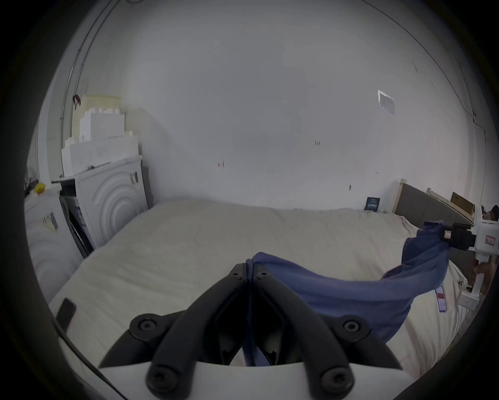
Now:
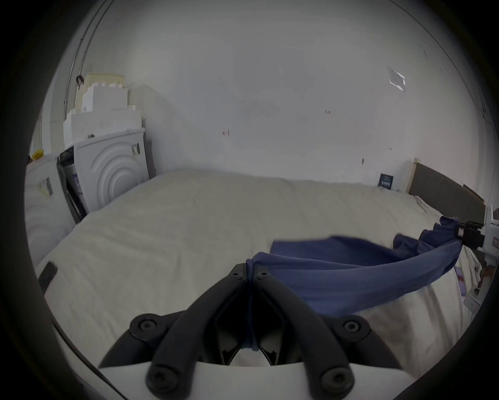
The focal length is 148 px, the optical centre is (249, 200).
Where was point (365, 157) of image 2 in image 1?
[352, 184]
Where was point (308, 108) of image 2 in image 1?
[299, 141]
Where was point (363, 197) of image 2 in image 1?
[348, 225]
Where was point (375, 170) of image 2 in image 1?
[362, 195]
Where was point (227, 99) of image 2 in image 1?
[222, 132]
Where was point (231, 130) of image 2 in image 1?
[226, 163]
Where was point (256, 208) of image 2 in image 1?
[252, 246]
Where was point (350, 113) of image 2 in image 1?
[339, 144]
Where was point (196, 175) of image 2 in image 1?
[193, 207]
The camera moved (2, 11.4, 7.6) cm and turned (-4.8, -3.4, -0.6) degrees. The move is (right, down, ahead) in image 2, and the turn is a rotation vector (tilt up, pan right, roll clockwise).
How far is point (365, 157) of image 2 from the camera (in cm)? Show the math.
Same point in image 1: (352, 184)
Lens distortion: too large to triangulate
Depth ≈ 82.8 cm
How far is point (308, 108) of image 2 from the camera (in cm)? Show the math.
Same point in image 1: (299, 141)
Lens distortion: too large to triangulate
Depth ≈ 75.4 cm
